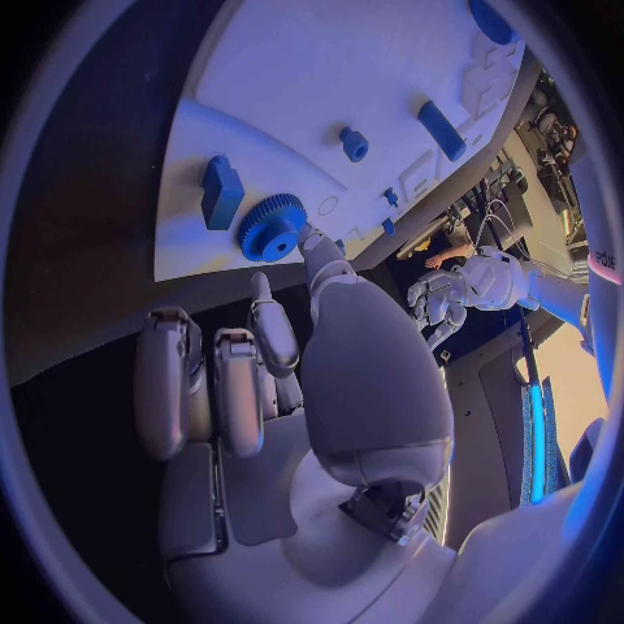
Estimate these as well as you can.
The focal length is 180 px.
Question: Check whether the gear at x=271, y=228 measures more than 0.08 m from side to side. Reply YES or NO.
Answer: NO

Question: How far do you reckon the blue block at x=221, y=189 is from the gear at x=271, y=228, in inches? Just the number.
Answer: 2.5

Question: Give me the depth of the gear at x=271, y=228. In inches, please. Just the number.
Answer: 4.9

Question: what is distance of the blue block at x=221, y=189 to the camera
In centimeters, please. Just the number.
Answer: 6.2

